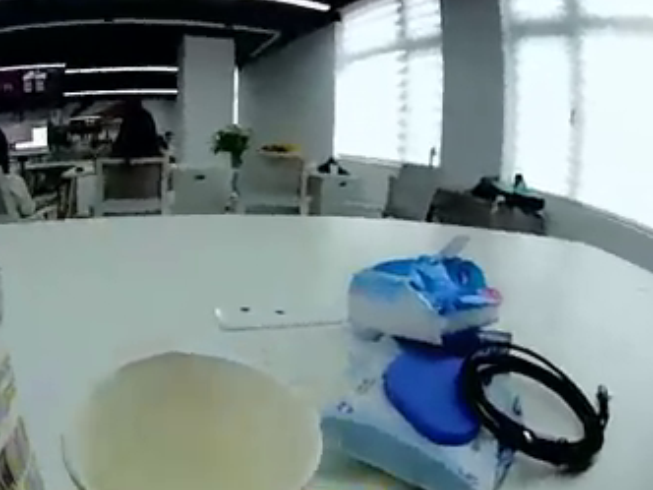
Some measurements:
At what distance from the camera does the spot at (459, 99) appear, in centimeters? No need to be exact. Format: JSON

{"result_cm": 328}

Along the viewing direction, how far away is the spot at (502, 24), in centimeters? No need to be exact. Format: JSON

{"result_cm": 274}

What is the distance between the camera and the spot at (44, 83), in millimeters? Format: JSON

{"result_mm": 2895}

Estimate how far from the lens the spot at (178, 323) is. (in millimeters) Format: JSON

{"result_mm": 355}

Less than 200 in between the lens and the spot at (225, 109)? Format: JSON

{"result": false}

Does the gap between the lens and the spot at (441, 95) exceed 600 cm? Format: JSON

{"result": false}

